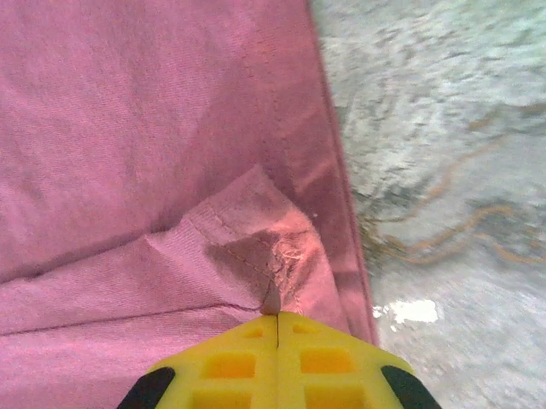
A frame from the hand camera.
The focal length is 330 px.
Going straight from the surface at 335,198 to the maroon t-shirt @ 128,128 covers 7 centimetres.
The image puts the maroon t-shirt @ 128,128 at a depth of 11 centimetres.
The Euclidean distance from the surface at 128,100 to the surface at 182,240 measures 5 centimetres.
